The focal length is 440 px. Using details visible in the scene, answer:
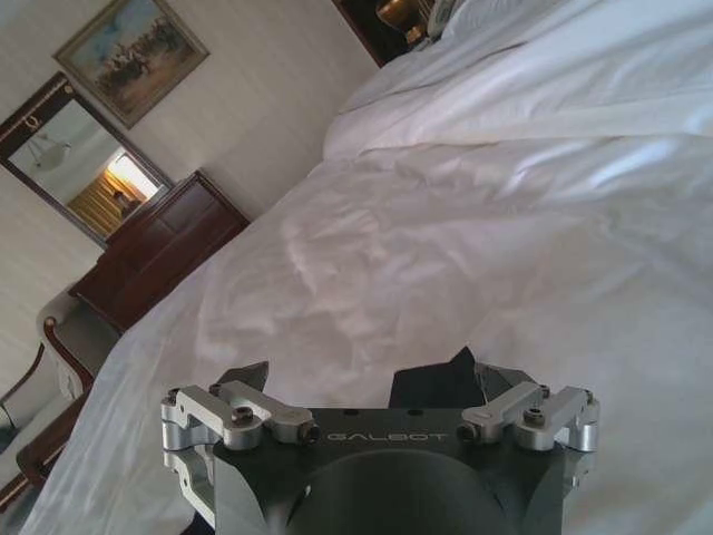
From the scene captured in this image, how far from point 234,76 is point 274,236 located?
252.5 cm

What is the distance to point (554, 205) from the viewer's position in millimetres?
452

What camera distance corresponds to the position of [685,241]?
301mm

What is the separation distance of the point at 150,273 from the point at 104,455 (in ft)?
7.740

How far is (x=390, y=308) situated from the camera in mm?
512

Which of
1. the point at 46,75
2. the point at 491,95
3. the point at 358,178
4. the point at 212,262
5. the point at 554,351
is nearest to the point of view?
the point at 554,351

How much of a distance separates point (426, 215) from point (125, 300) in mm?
2849

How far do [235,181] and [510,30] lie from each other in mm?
2966

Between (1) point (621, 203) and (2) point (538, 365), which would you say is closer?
(2) point (538, 365)

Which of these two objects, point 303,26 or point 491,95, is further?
point 303,26

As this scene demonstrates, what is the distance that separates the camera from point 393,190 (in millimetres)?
805

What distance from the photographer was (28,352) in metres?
3.262

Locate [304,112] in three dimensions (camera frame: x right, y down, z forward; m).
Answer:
(-0.366, -1.231, 3.362)

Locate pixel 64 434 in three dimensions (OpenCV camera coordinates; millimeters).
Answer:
(-1025, 579, 1539)

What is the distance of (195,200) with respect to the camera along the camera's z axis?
289.0 cm

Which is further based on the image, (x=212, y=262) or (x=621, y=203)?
(x=212, y=262)

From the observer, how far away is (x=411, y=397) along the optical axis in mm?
367

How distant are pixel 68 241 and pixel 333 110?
86.44 inches

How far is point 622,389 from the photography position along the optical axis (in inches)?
10.14

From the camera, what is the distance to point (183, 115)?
10.315 ft

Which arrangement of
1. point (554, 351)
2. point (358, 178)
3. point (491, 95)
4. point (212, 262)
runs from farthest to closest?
point (212, 262), point (358, 178), point (491, 95), point (554, 351)

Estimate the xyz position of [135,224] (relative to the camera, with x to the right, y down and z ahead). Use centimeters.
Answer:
(-142.1, -30.7, 284.7)

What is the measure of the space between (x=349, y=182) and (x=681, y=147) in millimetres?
715
